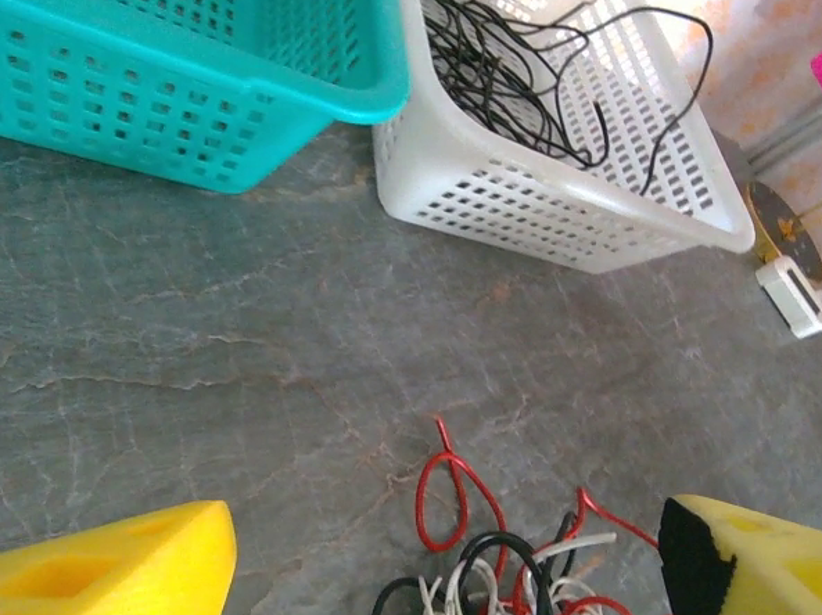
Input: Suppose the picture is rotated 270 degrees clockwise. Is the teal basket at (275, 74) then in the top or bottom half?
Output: bottom
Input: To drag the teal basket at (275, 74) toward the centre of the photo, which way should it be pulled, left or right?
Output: right
